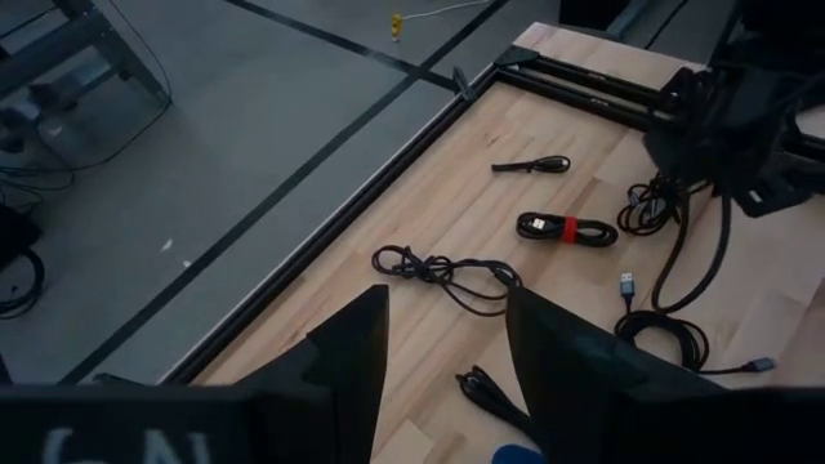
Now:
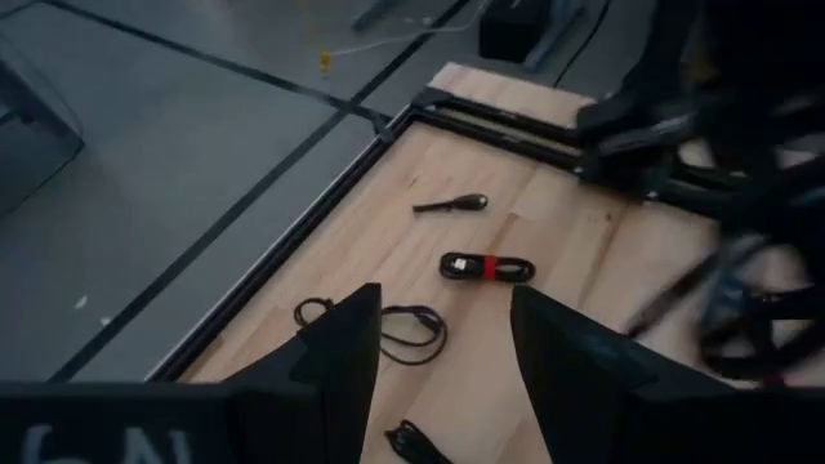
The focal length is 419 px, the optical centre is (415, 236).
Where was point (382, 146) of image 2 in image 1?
[463, 104]
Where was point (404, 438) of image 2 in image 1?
[473, 382]
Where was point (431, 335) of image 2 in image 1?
[505, 290]
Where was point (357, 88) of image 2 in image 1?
[428, 53]
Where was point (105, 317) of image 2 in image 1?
[187, 260]
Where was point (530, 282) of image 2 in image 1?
[610, 247]
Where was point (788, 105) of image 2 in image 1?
moved
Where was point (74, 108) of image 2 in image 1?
[164, 67]
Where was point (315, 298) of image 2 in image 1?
[392, 246]
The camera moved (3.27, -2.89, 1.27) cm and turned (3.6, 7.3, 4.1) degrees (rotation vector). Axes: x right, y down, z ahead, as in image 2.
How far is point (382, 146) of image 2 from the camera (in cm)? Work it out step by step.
Same point in image 1: (463, 104)
Lens distortion: small
Without the rotation = (463, 104) rotated by (-3.6, -7.3, -4.1) degrees = (401, 132)
Shift in x = 401 - 382 = 19 px
Pixels from centre = 401 - 415 = -14 px
Depth = (focal length * move right - pixels from centre * move ahead) / shift = (419 * 3.27 - (-14) * 1.27) / 19 = (1370.13 - (-17.78)) / 19 = 1387.91 / 19 = 73.0 cm
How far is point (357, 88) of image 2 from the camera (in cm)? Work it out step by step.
Same point in image 1: (428, 53)
Lens distortion: small
Without the rotation = (428, 53) rotated by (-3.6, -7.3, -4.1) degrees = (363, 84)
Shift in x = 363 - 357 = 6 px, too small to triangulate
Depth ~ 229.8 cm
